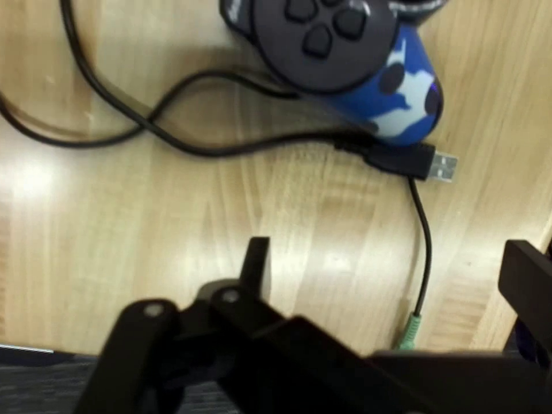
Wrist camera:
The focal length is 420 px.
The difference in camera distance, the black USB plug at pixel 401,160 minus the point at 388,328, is -42 mm.
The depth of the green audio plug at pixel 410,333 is 226 mm.
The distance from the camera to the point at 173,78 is 183 mm.
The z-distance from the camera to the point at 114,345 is 96 mm.
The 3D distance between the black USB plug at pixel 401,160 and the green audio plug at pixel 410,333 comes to 99 mm.
